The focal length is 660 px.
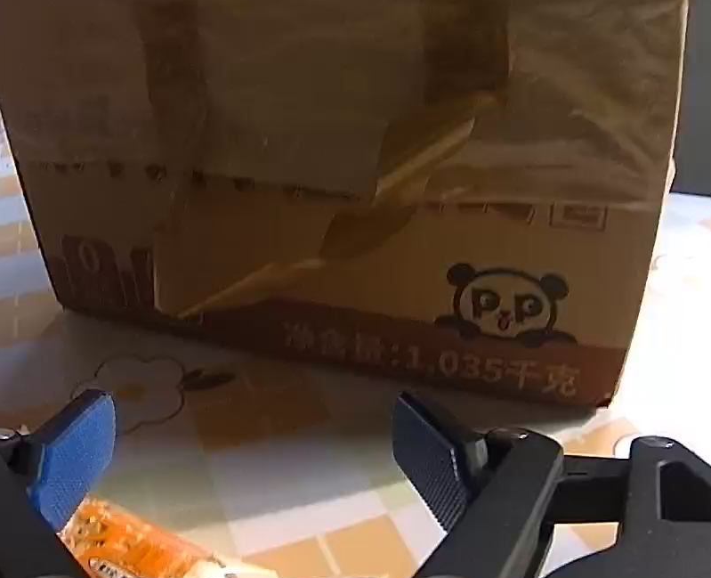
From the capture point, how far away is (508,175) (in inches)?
8.73

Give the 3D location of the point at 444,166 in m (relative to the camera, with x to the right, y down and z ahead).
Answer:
(0.031, -0.041, 0.224)

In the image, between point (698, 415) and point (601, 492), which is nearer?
point (601, 492)

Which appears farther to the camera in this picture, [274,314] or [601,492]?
[274,314]

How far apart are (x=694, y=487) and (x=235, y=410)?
0.228 metres

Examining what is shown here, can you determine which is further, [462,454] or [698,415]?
[698,415]

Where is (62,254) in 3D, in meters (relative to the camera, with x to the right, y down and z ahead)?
(-0.152, -0.017, 0.323)

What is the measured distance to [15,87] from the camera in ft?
0.892

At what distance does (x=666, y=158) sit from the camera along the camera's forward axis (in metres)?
0.204

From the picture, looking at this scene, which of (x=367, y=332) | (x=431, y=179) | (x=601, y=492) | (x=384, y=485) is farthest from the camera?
(x=367, y=332)

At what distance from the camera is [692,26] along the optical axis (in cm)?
125.8

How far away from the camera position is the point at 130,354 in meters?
0.319

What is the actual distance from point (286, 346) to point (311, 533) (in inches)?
3.83

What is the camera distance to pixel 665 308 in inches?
12.82

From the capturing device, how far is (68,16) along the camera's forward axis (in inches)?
9.39

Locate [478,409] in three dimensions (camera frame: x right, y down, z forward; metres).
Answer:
(0.053, 0.051, 0.277)

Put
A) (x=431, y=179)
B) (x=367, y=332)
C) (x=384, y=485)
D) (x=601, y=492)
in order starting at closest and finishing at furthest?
(x=601, y=492), (x=431, y=179), (x=384, y=485), (x=367, y=332)

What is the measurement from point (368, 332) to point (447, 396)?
45 mm

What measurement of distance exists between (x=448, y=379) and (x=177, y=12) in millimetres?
184

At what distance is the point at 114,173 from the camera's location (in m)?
0.279

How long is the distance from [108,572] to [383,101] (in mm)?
178

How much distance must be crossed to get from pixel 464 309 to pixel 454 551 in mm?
196

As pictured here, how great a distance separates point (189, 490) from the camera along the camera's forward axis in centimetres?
24.7
